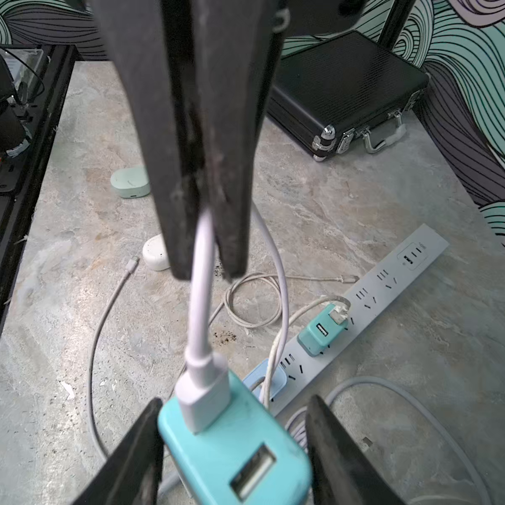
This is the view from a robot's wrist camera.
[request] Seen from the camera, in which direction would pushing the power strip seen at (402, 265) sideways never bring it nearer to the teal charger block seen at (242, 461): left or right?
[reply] Right
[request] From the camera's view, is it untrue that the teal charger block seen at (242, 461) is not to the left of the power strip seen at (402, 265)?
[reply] Yes
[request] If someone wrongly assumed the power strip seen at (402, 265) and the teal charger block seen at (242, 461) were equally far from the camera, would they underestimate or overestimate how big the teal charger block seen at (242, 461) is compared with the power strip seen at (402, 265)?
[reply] Overestimate
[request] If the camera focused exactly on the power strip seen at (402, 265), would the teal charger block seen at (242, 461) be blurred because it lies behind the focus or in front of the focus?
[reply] In front of the focus
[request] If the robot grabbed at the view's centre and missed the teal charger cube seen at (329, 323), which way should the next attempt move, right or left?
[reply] Right
